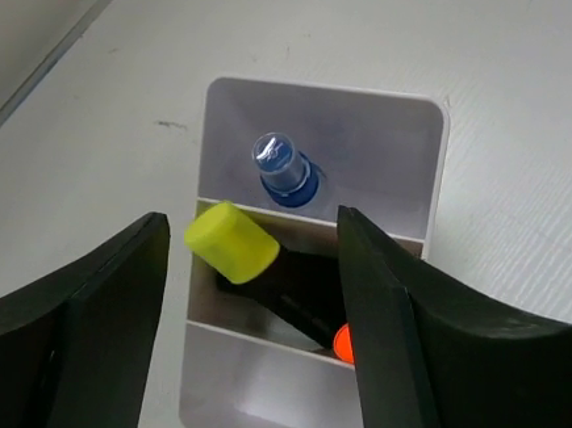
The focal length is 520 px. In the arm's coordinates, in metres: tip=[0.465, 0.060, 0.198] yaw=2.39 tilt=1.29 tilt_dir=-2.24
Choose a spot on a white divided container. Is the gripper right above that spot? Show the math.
White divided container: at (263, 393)
Spot straight below the gripper: (313, 272)
Error right in the picture ≈ -0.048 m
Error up in the picture ≈ -0.049 m
Picture right, in the arm's axes = (cos(yaw), sin(yaw)) = (cos(2.39), sin(2.39)) = (-0.731, 0.683)
Picture up, in the arm's axes = (-sin(yaw), cos(yaw)) = (-0.683, -0.731)
Move = error right · picture right + error up · picture up = -0.048 · (-0.731, 0.683) + (-0.049) · (-0.683, -0.731) = (0.069, 0.003) m
Goal = tip + move = (0.465, 0.060) + (0.069, 0.003) = (0.534, 0.063) m
Length of the move = √(0.069² + 0.003²) = 0.069 m
Lined up (within 0.02 m)? 0.069 ≥ 0.02, so no
